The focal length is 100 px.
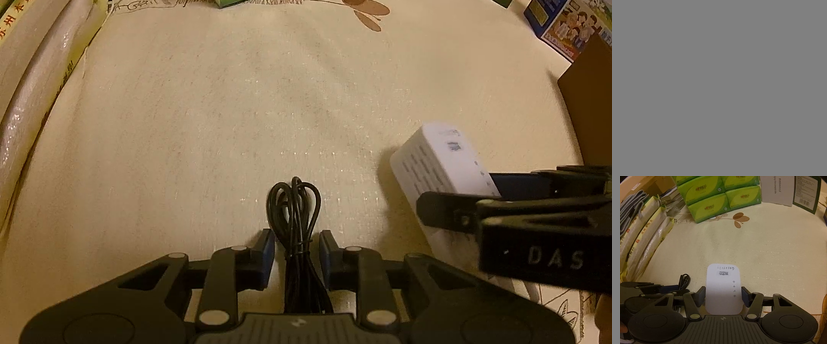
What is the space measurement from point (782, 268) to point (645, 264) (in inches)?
18.03

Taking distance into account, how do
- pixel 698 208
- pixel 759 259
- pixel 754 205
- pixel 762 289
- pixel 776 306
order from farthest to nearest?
pixel 754 205, pixel 698 208, pixel 759 259, pixel 762 289, pixel 776 306

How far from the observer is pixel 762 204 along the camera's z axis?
30.2cm

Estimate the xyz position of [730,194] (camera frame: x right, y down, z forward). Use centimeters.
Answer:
(2.6, -23.9, 25.8)

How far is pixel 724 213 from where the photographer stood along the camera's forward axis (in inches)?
12.53

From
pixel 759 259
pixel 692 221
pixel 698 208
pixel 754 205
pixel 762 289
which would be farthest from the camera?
pixel 692 221

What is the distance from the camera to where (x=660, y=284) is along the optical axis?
0.237 metres

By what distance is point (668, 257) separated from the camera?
282mm

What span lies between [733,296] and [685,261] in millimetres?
180

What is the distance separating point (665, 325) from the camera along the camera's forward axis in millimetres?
43

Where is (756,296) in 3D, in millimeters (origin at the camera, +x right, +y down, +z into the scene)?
(33, 31, 90)

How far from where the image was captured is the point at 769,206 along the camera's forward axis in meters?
0.289

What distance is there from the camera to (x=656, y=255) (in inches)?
12.39

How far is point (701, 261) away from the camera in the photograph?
23.5 centimetres

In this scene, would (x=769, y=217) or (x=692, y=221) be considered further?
(x=692, y=221)

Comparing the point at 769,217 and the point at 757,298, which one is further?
the point at 769,217

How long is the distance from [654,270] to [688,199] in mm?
264

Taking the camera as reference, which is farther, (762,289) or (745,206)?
(745,206)

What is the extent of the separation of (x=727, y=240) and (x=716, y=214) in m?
0.139

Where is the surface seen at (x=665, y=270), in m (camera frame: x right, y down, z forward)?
(-0.173, 0.015, 0.256)

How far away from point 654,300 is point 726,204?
1.112 ft

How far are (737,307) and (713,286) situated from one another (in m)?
0.045

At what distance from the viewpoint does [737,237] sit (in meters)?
0.246
